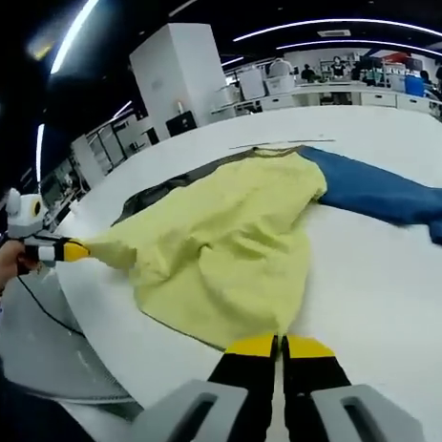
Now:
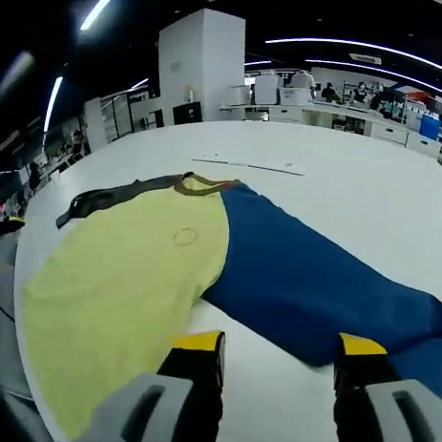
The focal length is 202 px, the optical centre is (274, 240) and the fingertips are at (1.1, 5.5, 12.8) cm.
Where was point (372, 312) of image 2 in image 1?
[424, 198]
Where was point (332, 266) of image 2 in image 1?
[391, 180]
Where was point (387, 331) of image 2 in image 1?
[436, 206]
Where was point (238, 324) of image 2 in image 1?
[346, 211]
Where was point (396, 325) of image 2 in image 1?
[439, 202]
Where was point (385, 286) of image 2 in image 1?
[424, 187]
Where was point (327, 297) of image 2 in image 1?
[396, 193]
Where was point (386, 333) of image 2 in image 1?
[436, 206]
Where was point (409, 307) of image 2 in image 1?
out of view
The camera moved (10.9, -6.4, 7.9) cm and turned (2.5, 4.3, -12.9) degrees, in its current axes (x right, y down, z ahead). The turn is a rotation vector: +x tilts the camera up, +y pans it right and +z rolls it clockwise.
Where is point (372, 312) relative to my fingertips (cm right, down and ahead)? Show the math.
In image 1: (424, 198)
Lens distortion: too large to triangulate
Depth: about 15.1 cm
Right of the camera: about 8.4 cm
Down from the camera: about 6.2 cm
From the fingertips = (right, down, depth) - fingertips = (8.4, 6.2, 15.1) - (1.1, 5.5, 12.8) = (7.3, 0.7, 2.3) cm
Between the fingers? no
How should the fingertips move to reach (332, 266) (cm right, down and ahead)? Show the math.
In image 1: (391, 180)
Lens distortion: too large to triangulate
Depth: about 19.3 cm
Right of the camera: about 5.7 cm
Down from the camera: about 2.6 cm
From the fingertips = (right, down, depth) - fingertips = (5.7, 2.6, 19.3) - (1.1, 5.5, 12.8) = (4.6, -2.9, 6.5) cm
Between the fingers? no
